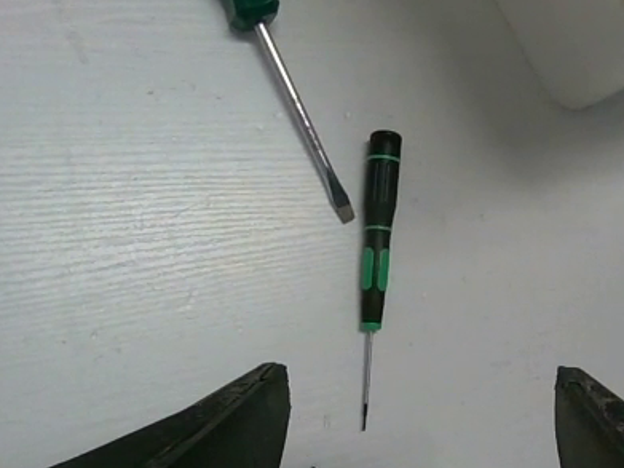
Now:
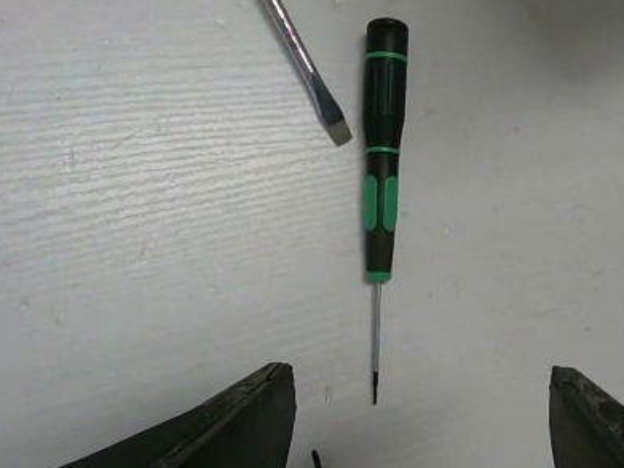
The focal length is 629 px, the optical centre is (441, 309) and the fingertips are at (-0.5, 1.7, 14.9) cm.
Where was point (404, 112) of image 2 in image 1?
[396, 200]
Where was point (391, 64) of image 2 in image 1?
[388, 164]
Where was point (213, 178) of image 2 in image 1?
[246, 243]
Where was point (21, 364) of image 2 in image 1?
[87, 383]
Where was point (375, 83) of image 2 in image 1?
[375, 178]
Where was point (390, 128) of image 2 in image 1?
[385, 212]
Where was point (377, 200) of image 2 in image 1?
[373, 266]
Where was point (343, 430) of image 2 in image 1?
[337, 451]
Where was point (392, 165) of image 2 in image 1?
[385, 239]
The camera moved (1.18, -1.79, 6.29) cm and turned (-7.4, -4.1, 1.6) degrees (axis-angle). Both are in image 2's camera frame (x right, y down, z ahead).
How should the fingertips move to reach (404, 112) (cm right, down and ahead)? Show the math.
Match in image 1: (396, 200)
Lens distortion: small
Without the rotation = (396, 200) rotated by (7.4, 4.1, -1.6) degrees = (436, 115)
Shift in x = 436 − 404 = 32 px
Pixels from centre = 436 − 441 = -5 px
Depth = (focal length × move right − pixels from centre × move ahead) ÷ shift = (629 × 1.18 − (-5) × 6.29) ÷ 32 = (742.22 − (-31.45)) ÷ 32 = 773.67 ÷ 32 = 24.2 cm
Right of the camera = (x − centre x) × depth ÷ focal length = (404 − 441) × 24.2 ÷ 629 = -1.4 cm
Down from the camera = (y − centre y) × depth ÷ focal length = (112 − 309) × 24.2 ÷ 629 = -7.6 cm
From the fingertips = (right, down, depth) − fingertips = (-1.4, -7.6, 24.2) − (-0.5, 1.7, 14.9) = (-0.9, -9.3, 9.3) cm
Would the fingertips close on that exact spot? no
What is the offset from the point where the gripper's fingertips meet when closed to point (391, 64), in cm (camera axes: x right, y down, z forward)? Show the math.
Match in image 1: (388, 164)
Lens distortion: small
Without the rotation = (388, 164) rotated by (7.4, 4.1, -1.6) degrees = (427, 77)
Shift in x = 427 − 391 = 36 px
Pixels from centre = 427 − 441 = -14 px
Depth = (focal length × move right − pixels from centre × move ahead) ÷ shift = (629 × 1.18 − (-14) × 6.29) ÷ 36 = (742.22 − (-88.06)) ÷ 36 = 830.28 ÷ 36 = 23.1 cm
Right of the camera = (x − centre x) × depth ÷ focal length = (391 − 441) × 23.1 ÷ 629 = -1.8 cm
Down from the camera = (y − centre y) × depth ÷ focal length = (64 − 309) × 23.1 ÷ 629 = -9.0 cm
From the fingertips = (right, down, depth) − fingertips = (-1.8, -9.0, 23.1) − (-0.5, 1.7, 14.9) = (-1.3, -10.7, 8.2) cm
Would the fingertips close on that exact spot? no
